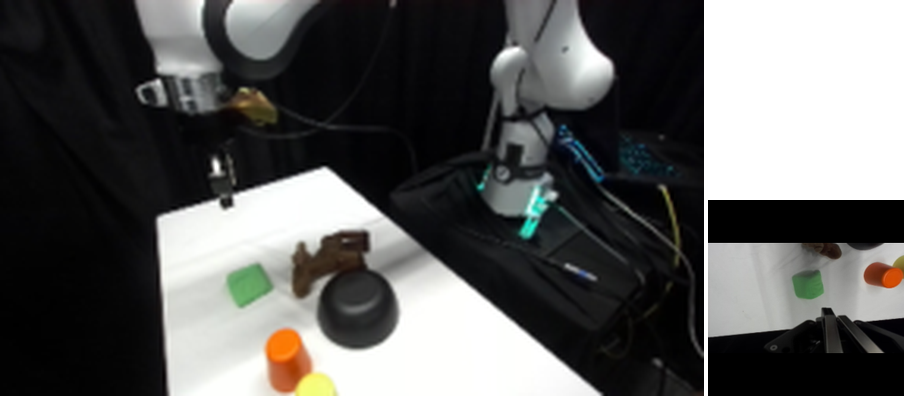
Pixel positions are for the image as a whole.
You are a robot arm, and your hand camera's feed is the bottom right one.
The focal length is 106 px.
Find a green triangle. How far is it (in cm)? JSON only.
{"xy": [808, 285], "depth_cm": 32.1}
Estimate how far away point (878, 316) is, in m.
0.43
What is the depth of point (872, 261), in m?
0.35
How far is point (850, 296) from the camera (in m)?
0.40
